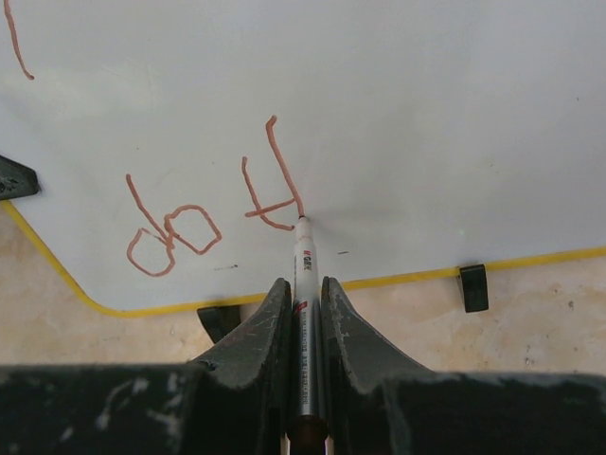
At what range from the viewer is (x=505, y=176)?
191mm

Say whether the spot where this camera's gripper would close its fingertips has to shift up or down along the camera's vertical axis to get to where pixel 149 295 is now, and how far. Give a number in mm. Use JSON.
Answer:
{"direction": "down", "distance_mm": 21}

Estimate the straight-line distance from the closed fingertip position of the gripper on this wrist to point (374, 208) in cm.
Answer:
7.4

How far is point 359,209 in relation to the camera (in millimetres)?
209

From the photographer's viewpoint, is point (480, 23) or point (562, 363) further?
point (562, 363)

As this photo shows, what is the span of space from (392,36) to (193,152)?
4.00 inches

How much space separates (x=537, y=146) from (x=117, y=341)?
0.286 m

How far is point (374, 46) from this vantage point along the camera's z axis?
0.160 metres

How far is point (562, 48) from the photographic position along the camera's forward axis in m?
0.154

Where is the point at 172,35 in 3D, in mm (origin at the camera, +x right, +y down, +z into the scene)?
(-51, -75, 163)

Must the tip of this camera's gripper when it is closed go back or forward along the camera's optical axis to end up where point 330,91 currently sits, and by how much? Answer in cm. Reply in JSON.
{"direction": "forward", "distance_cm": 2.3}

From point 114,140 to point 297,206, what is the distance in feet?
0.303

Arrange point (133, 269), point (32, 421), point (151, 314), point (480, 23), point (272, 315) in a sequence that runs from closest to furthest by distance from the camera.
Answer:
point (32, 421)
point (272, 315)
point (480, 23)
point (133, 269)
point (151, 314)

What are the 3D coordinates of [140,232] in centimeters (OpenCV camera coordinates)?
(-9.0, 0.3, 23.1)

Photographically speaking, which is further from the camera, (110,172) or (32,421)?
(110,172)

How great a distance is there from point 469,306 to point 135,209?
189 mm

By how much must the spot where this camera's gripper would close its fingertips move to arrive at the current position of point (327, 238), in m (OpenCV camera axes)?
(0.010, -0.016, 0.072)

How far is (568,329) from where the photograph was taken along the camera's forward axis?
0.729 ft

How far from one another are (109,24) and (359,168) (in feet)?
0.390

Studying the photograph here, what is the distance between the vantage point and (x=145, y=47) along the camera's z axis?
16.7 centimetres

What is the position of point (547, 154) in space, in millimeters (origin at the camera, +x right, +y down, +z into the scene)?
(113, -34, 182)

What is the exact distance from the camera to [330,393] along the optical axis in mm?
85

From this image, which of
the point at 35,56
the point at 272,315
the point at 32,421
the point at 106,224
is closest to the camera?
the point at 32,421

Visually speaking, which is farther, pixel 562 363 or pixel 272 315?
pixel 562 363

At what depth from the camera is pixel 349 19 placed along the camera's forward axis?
0.154 m

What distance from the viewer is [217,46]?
0.165 metres
